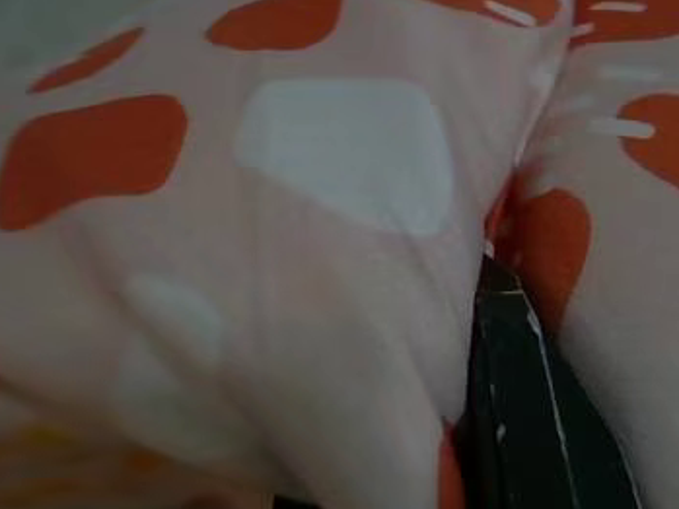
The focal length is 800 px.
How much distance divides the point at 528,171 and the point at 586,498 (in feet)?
0.155

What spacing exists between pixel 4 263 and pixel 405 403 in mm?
50

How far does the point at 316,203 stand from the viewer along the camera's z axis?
0.262 feet

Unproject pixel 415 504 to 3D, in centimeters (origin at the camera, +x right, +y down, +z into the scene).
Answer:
(0.6, 2.0, 6.5)

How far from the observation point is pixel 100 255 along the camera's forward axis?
0.081 metres

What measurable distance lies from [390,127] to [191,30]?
0.130 ft

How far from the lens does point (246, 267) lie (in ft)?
0.246

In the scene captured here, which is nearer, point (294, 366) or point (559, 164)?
point (294, 366)

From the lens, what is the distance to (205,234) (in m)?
0.078

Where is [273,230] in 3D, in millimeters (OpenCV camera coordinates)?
(-6, -2, 77)

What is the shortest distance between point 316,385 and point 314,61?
0.047 metres

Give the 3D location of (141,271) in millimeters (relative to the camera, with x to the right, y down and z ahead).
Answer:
(-19, 2, 77)

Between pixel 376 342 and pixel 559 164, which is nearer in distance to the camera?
pixel 376 342

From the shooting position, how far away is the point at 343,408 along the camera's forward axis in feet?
0.220

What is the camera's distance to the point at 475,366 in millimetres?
77

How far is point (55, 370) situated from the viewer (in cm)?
8.1

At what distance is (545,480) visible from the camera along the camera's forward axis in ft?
0.222

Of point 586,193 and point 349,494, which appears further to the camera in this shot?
point 586,193

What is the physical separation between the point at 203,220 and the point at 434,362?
0.087 feet

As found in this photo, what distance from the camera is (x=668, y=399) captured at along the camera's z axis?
0.245 feet
